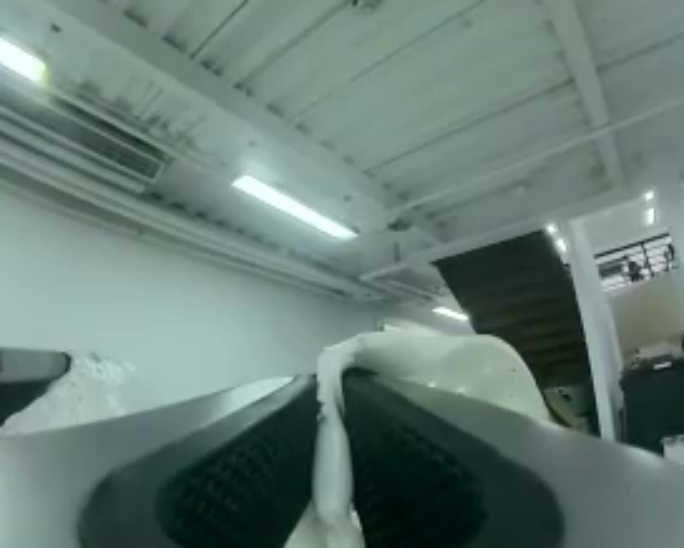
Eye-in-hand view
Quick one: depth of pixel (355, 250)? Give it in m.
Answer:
4.085 m
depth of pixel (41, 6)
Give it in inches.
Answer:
45.8 in
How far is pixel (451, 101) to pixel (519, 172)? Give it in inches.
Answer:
42.4 in
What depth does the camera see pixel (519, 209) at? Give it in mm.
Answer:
3220 mm
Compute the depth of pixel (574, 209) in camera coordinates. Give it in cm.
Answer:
292.0 cm
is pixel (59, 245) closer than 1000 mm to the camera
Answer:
No
